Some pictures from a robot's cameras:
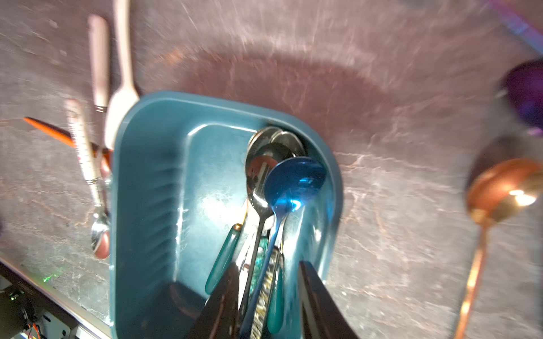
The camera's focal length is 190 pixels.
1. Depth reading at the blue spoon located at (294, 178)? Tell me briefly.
Depth: 4.7 inches.
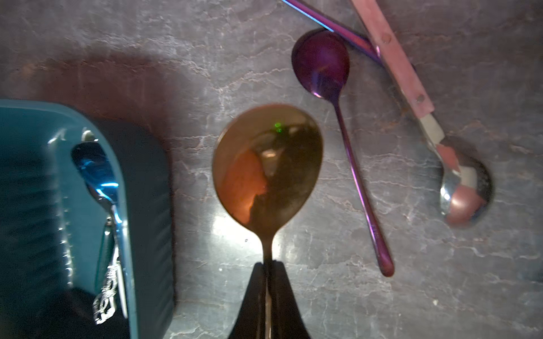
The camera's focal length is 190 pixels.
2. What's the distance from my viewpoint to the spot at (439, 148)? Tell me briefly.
Maybe 5.5 inches.
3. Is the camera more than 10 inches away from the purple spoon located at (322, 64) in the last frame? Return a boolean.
False
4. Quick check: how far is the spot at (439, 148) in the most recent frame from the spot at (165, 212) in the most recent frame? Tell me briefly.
roughly 9.2 inches
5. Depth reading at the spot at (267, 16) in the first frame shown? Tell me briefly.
I'd estimate 6.4 inches.
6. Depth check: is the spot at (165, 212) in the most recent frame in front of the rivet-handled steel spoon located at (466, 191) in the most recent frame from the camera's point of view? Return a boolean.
False
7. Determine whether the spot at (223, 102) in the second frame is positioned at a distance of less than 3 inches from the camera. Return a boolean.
False
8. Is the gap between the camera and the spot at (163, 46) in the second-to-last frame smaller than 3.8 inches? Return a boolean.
False
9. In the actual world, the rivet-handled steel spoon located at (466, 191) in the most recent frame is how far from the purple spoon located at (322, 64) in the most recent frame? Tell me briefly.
About 5.3 inches, straight-line.
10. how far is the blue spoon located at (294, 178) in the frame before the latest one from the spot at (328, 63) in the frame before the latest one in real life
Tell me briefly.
They're about 4.0 inches apart.
